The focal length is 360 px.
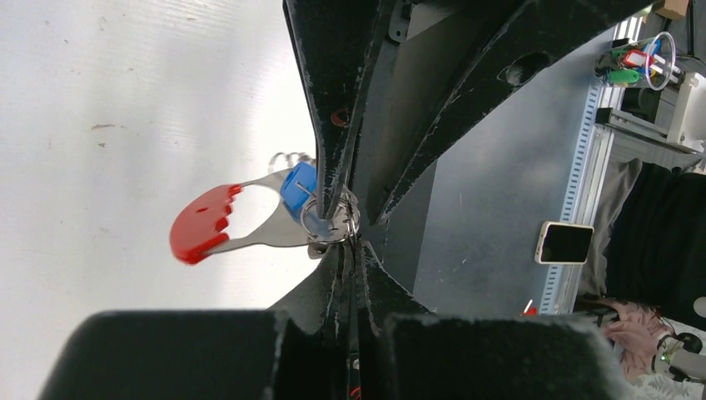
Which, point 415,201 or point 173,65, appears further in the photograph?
point 415,201

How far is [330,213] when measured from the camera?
0.128 meters

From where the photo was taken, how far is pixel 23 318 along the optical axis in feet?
1.040

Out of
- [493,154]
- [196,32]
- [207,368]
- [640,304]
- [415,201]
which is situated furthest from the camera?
[640,304]

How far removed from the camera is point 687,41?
2560 mm

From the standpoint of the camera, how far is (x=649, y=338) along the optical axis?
32.01 inches

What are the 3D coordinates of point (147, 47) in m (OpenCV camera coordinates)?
(-0.190, -0.142, 0.325)

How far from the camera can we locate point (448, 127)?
0.093 metres

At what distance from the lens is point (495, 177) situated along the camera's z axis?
58.2 cm

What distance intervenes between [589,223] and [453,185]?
1.308 feet

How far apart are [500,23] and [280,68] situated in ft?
1.158

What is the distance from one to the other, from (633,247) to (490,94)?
3.513ft

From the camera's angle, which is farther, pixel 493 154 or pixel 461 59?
pixel 493 154

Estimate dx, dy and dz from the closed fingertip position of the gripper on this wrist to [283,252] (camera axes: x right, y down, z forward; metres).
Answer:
(-0.085, 0.040, 0.276)

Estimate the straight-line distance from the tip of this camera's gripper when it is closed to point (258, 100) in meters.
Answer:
0.283

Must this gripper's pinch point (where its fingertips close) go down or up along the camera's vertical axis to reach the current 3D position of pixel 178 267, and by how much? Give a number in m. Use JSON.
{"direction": "down", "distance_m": 0.049}

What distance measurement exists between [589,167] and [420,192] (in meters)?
0.424

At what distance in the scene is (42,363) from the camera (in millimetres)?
329

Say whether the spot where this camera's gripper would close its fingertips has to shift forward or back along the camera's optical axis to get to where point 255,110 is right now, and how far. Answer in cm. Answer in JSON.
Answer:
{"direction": "forward", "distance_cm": 23.1}

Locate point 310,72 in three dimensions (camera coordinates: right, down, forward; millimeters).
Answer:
(-10, -28, 78)

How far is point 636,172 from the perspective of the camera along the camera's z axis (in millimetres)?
898

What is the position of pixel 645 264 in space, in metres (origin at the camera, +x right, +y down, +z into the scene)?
(0.725, 0.154, 0.898)

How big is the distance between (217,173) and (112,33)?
0.490 feet

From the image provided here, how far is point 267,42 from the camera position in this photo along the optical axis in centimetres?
37.4

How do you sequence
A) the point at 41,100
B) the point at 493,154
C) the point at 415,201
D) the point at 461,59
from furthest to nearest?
1. the point at 493,154
2. the point at 415,201
3. the point at 41,100
4. the point at 461,59

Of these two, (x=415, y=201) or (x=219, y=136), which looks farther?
(x=415, y=201)

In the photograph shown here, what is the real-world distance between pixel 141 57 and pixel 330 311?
0.348 m
